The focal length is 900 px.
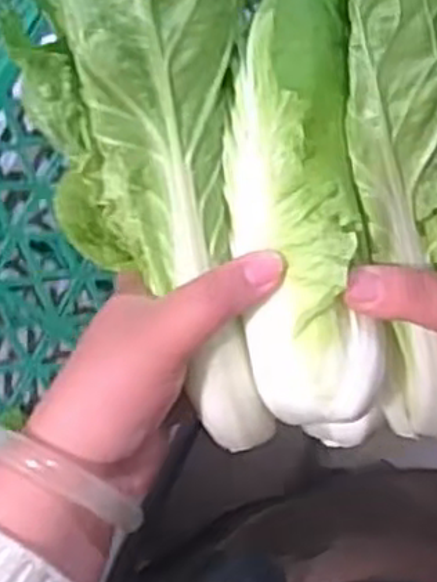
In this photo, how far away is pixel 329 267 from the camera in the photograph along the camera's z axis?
370mm

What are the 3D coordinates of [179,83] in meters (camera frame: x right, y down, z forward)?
(-0.016, -0.087, 0.369)

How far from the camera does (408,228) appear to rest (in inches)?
15.10

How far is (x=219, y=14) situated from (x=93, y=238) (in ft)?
0.423

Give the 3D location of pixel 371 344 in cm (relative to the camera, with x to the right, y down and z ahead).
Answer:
(6.4, 2.2, 38.5)

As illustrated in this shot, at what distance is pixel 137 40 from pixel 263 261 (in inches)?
4.13

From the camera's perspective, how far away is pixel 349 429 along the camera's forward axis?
43.3 cm

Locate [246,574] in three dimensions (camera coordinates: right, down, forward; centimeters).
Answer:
(1.3, 13.1, 44.0)

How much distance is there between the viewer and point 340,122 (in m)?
0.363

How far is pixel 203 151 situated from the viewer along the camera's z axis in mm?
381

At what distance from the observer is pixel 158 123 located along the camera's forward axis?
0.372 meters

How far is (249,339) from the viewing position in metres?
0.395

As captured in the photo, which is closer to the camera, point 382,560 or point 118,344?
point 118,344

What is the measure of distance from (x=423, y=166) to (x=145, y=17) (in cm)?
13.0

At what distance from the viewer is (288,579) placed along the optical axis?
1.423ft

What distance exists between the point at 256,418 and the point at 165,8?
7.14 inches

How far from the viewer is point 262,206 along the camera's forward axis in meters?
0.381

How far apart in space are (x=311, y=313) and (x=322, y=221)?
3.8cm

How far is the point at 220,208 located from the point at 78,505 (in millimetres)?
135

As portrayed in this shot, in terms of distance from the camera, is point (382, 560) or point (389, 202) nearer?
point (389, 202)

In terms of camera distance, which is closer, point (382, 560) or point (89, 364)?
point (89, 364)
